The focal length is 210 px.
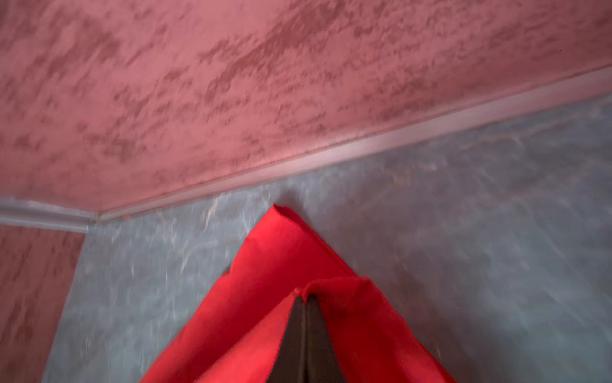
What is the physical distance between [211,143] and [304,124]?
111 mm

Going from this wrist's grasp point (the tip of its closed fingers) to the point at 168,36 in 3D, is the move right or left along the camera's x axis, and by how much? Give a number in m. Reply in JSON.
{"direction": "left", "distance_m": 0.081}

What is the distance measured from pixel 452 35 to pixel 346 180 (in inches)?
5.07

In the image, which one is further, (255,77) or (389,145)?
(389,145)

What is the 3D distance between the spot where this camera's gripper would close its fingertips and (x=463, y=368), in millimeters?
133

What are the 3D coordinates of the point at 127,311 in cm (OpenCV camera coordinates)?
(-27.8, 18.3, 33.9)

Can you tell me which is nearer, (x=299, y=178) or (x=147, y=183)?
(x=299, y=178)

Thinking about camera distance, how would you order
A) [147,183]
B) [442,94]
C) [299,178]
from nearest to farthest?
[442,94] < [299,178] < [147,183]

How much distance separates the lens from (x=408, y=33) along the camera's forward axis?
133 millimetres

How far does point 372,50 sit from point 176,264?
0.344 m

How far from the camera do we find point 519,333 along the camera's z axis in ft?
0.441

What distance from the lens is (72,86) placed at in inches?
6.47

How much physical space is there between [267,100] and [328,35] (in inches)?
2.78

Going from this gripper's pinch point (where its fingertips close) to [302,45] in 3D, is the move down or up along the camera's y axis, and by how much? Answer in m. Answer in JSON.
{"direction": "up", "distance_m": 0.136}

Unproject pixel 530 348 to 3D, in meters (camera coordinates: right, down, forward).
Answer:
(0.139, 0.091, 0.130)

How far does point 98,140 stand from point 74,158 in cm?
7.6

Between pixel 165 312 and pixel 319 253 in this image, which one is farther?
pixel 165 312

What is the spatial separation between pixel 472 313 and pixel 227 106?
23.9 centimetres

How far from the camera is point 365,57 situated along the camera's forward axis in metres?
0.148

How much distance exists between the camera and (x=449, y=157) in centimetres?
18.1

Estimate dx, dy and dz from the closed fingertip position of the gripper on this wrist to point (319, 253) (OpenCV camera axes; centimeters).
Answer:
(1.7, 0.9, 11.6)

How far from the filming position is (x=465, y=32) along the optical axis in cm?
13.3

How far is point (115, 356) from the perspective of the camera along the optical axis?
321mm

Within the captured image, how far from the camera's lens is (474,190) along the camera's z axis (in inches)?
6.55

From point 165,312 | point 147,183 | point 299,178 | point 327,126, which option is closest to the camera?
point 327,126

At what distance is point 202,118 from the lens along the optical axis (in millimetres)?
203

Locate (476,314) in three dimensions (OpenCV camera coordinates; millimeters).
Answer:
(119, 81, 146)
